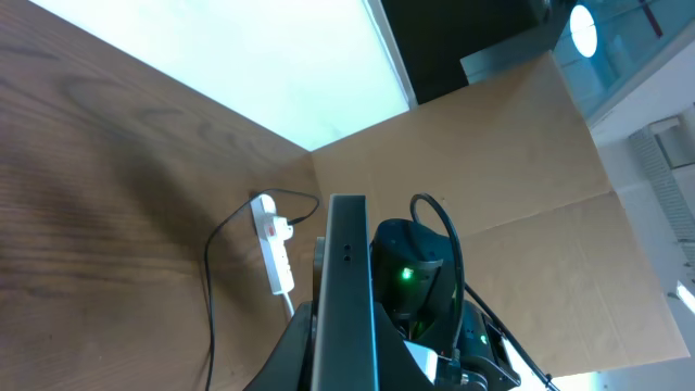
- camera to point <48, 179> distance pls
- around 14.5 inches
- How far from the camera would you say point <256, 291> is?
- around 25.8 inches
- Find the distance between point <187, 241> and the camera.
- around 20.9 inches
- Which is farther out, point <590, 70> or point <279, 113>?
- point <590, 70>
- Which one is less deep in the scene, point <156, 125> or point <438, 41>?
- point <156, 125>
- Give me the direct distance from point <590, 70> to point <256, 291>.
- around 125.4 inches
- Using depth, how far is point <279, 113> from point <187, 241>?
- around 17.1 inches
